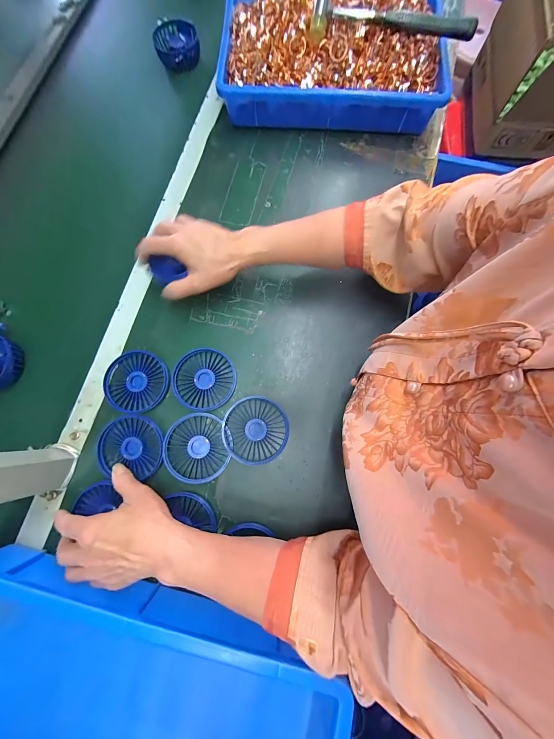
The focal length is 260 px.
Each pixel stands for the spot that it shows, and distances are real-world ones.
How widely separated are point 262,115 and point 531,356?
534 mm

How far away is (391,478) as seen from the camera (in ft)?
0.67

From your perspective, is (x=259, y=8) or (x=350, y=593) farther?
(x=259, y=8)

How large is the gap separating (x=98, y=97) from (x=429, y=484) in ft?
2.83

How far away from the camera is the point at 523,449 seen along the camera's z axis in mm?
145

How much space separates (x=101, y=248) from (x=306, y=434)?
30.78 inches

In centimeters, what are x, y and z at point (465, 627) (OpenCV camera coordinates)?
(8.9, 12.2, 12.3)

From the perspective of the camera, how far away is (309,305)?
15.85 inches

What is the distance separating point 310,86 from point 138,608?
72.1 centimetres

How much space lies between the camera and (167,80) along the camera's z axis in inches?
20.31

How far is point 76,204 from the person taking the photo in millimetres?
658

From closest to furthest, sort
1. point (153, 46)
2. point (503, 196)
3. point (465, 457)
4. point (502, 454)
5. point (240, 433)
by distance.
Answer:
point (502, 454) → point (465, 457) → point (503, 196) → point (240, 433) → point (153, 46)

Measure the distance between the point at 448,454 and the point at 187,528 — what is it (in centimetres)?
25.6

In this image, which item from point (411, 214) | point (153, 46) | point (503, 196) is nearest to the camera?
point (503, 196)

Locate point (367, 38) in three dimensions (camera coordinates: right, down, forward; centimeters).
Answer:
(14.2, -51.7, 40.6)

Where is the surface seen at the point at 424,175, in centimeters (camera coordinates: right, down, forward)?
(25.8, -33.8, 45.3)

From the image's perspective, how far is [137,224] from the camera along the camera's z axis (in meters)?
0.72

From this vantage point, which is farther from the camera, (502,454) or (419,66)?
(419,66)

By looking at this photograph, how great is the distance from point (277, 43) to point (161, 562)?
73.6 cm

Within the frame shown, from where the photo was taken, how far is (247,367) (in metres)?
0.38

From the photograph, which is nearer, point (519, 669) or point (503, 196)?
point (519, 669)

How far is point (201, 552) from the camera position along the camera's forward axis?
256 mm

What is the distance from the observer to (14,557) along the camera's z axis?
0.30 meters
